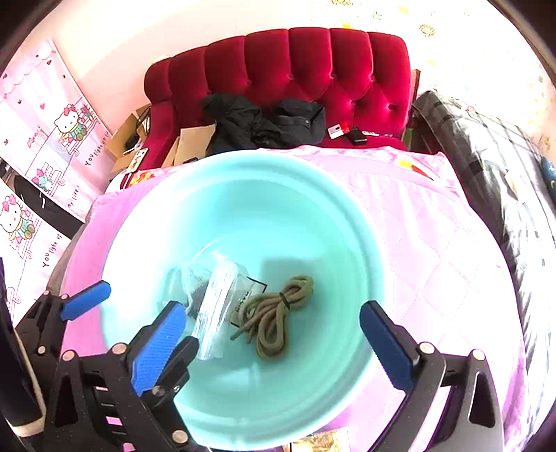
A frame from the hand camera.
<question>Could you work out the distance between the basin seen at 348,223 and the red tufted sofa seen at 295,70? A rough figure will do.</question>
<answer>0.87 m.</answer>
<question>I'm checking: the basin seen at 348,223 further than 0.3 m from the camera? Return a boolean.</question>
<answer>False</answer>
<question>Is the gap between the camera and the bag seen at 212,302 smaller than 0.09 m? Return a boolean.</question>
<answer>False</answer>
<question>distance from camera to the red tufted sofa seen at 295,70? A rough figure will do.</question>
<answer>0.68 m.</answer>
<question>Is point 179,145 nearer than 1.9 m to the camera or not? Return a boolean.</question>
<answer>True</answer>
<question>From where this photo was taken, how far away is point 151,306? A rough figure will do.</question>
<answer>0.22 m.</answer>
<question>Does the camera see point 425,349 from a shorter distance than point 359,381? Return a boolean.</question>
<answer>True</answer>
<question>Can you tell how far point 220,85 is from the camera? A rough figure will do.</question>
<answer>0.74 m.</answer>
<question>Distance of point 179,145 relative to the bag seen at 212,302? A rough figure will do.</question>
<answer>0.91 m.</answer>
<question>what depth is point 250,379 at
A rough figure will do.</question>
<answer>0.19 m.</answer>
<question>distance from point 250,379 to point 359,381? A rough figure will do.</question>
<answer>0.13 m.</answer>
